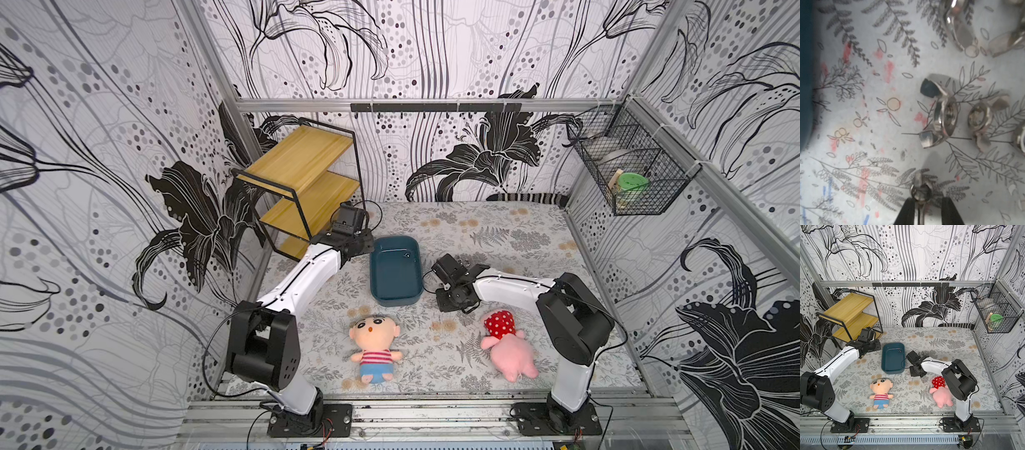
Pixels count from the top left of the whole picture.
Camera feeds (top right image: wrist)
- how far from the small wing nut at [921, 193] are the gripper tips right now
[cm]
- 0.9 centimetres
